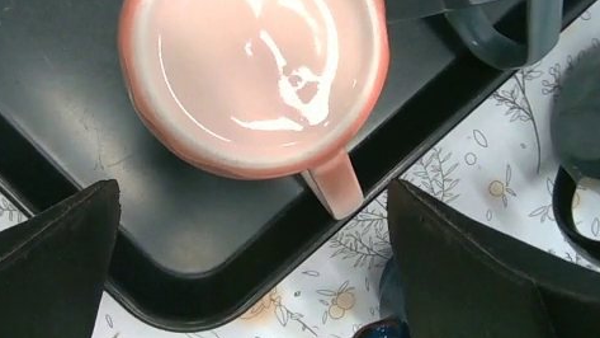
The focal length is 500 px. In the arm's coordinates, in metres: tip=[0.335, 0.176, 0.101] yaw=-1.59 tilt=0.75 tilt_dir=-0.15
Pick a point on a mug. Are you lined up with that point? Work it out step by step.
Mug: at (254, 40)
Going straight down, the gripper lands at: (251, 187)
Error right in the picture ≈ 0.001 m
Error up in the picture ≈ 0.044 m
Picture right, in the arm's axes = (cos(yaw), sin(yaw)) = (cos(-1.59), sin(-1.59)) = (-0.019, -1.000)
Picture up, in the arm's axes = (-sin(yaw), cos(yaw)) = (1.000, -0.019)
Move = error right × picture right + error up × picture up = 0.001 × (-0.019, -1.000) + 0.044 × (1.000, -0.019) = (0.044, -0.002) m
Goal = tip + move = (0.335, 0.176) + (0.044, -0.002) = (0.379, 0.174) m
Distance to move = √(0.044² + (-0.002)²) = 0.044 m
Lined up (within 0.02 m)? 0.044 ≥ 0.02, so no
